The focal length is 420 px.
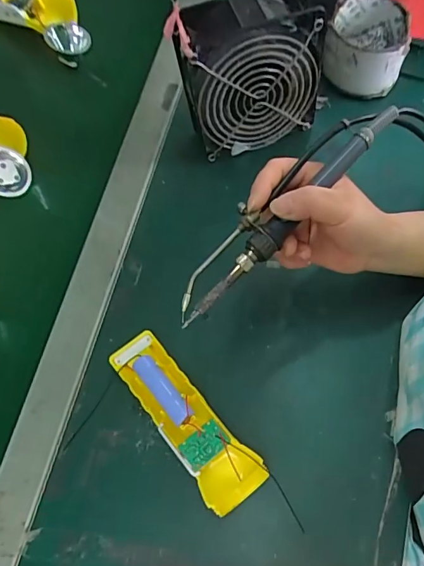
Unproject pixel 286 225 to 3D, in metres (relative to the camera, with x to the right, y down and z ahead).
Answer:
(0.054, -0.037, 0.295)

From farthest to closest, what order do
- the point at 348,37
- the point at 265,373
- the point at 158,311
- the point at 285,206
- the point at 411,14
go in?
1. the point at 348,37
2. the point at 411,14
3. the point at 158,311
4. the point at 265,373
5. the point at 285,206

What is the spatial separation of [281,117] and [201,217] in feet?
0.416

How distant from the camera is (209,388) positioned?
1.205ft

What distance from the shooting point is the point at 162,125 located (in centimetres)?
49.0

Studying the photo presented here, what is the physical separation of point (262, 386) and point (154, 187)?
0.751ft

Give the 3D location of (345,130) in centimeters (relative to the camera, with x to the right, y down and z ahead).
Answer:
(9.9, -10.7, 31.2)

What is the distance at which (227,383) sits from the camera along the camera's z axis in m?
0.367

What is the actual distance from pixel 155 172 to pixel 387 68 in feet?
0.864

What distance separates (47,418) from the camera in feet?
1.210

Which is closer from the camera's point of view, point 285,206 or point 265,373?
point 285,206

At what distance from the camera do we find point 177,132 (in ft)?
1.587

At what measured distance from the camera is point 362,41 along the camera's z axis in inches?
19.61

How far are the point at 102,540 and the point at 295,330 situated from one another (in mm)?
238

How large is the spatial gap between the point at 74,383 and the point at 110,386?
0.102ft

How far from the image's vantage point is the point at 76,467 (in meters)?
0.350

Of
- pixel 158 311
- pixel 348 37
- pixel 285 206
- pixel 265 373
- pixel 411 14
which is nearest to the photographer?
pixel 285 206

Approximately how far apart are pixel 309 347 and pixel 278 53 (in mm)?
252

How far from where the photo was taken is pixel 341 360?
1.183 ft

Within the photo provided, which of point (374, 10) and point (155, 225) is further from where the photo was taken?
point (374, 10)

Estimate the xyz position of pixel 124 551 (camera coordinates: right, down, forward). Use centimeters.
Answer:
(-6.9, 21.4, 31.4)

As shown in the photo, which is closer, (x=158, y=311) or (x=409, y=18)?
(x=158, y=311)

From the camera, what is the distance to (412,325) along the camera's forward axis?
313mm
